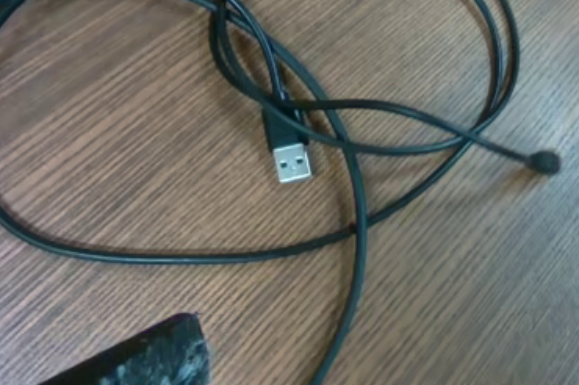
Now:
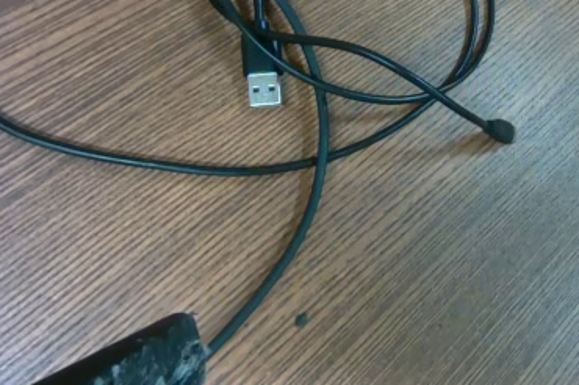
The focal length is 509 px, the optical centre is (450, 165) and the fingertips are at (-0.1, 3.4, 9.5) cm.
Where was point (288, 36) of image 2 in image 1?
[309, 103]
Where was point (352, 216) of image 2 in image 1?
[401, 281]
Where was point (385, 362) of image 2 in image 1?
out of view
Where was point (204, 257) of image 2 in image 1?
[252, 349]
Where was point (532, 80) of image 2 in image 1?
[569, 105]
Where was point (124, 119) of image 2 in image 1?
[154, 216]
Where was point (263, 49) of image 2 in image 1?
[285, 119]
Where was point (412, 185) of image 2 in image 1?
[458, 238]
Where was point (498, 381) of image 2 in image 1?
out of view
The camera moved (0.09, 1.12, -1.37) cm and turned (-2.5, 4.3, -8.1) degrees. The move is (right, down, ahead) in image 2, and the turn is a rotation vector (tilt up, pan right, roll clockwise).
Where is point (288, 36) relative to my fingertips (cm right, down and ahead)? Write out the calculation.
Match in image 1: (309, 103)
Lens distortion: small
Corrected for the turn = (309, 103) rotated by (2.5, -4.3, 8.1) degrees = (278, 56)
Shift in y = 56 − 36 = 20 px
Pixels from centre = 56 − 165 = -109 px
Depth = (focal length × move down − pixels from centre × move ahead) ÷ shift = (509 × 1.12 − (-109) × (-1.37)) ÷ 20 = (570.08 − 149.33) ÷ 20 = 420.75 ÷ 20 = 21.0 cm
Right of the camera = (x − centre x) × depth ÷ focal length = (288 − 450) × 21.0 ÷ 509 = -6.7 cm
Down from the camera = (y − centre y) × depth ÷ focal length = (36 − 165) × 21.0 ÷ 509 = -5.3 cm
Offset = (right, down, depth) − fingertips = (-6.7, -5.3, 21.0) − (-0.1, 3.4, 9.5) = (-6.6, -8.7, 11.5) cm
Between the fingers? no
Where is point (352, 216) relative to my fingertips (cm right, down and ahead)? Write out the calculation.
Match in image 1: (401, 281)
Lens distortion: small
Corrected for the turn = (401, 281) rotated by (2.5, -4.3, 8.1) degrees = (348, 248)
Shift in y = 248 − 216 = 32 px
Pixels from centre = 248 − 165 = 83 px
Depth = (focal length × move down − pixels from centre × move ahead) ÷ shift = (509 × 1.12 − 83 × (-1.37)) ÷ 32 = (570.08 − (-113.71)) ÷ 32 = 683.79 ÷ 32 = 21.4 cm
Right of the camera = (x − centre x) × depth ÷ focal length = (352 − 450) × 21.4 ÷ 509 = -4.1 cm
Down from the camera = (y − centre y) × depth ÷ focal length = (216 − 165) × 21.4 ÷ 509 = 2.1 cm
Offset = (right, down, depth) − fingertips = (-4.1, 2.1, 21.4) − (-0.1, 3.4, 9.5) = (-4.0, -1.3, 11.9) cm
Between the fingers? no
